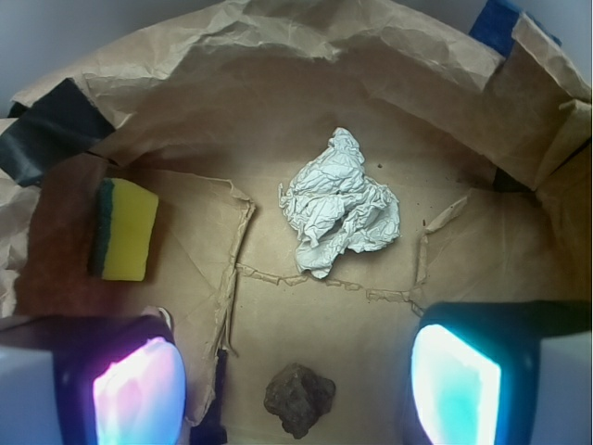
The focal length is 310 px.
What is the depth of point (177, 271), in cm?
18.7
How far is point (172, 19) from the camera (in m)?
0.10
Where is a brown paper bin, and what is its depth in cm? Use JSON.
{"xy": [278, 55], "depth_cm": 11.4}
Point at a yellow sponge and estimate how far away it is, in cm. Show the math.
Location: (124, 230)
Endpoints: (97, 226), (151, 236)
Size in the image = sqrt((151 - 97)^2 + (236 - 226)^2) = 55 px
Real size ≈ 2.9 cm
Distance from the camera = focal length * real size / size in the image = 310 * 2.9 / 55 = 16.3 cm
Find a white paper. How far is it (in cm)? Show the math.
Location: (340, 205)
Endpoints: (302, 168), (361, 252)
Size in the image = sqrt((361 - 302)^2 + (252 - 168)^2) = 103 px
Real size ≈ 5.3 cm
Distance from the camera = focal length * real size / size in the image = 310 * 5.3 / 103 = 16.0 cm
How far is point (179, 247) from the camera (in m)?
0.19
